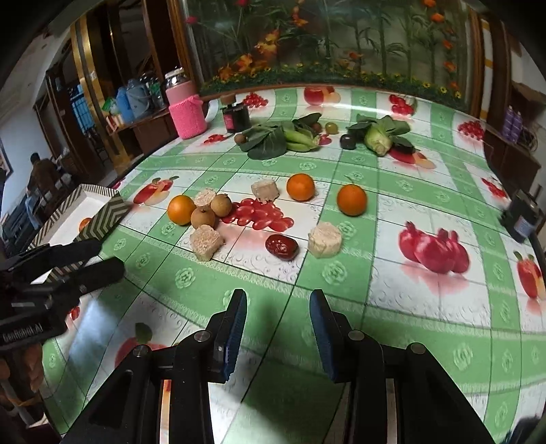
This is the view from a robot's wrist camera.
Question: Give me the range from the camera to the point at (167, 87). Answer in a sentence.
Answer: In camera coordinates, the point at (167, 87) has a depth of 13.7 inches.

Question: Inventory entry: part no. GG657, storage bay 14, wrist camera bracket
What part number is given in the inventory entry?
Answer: GG657

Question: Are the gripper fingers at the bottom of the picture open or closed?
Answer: They are open, with a gap between them.

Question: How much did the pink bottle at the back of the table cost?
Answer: The photo doesn't show what it cost, so I can't tell.

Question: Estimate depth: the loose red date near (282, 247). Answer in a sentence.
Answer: From the look of it, the loose red date near (282, 247) is 6.7 inches from the camera.

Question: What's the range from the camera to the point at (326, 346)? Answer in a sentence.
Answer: Along the camera's viewing axis, the point at (326, 346) is 3.0 inches out.

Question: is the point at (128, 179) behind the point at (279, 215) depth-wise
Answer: Yes.

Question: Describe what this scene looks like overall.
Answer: A table with a green and white checked, fruit-printed cloth has small orange fruits, pale chunks, brown round items and a dark red wrinkled fruit spread across it. Leafy greens and a few jars or bottles sit further back, with a plant-and-flower backdrop behind them. Black gripper fingers reach in from the bottom, and another dark gripper is at the left.

